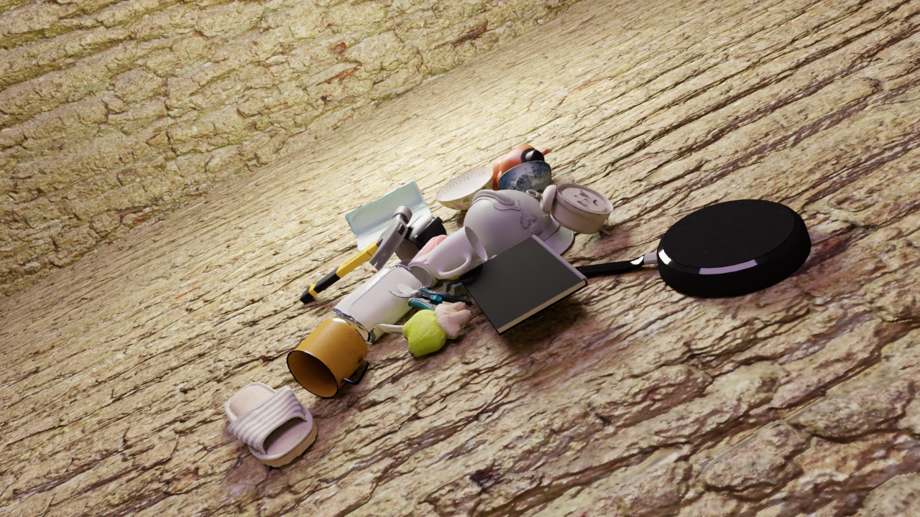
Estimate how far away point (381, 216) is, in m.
1.561
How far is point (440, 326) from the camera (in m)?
1.050
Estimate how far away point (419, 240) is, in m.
1.313
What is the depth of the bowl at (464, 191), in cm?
149.3
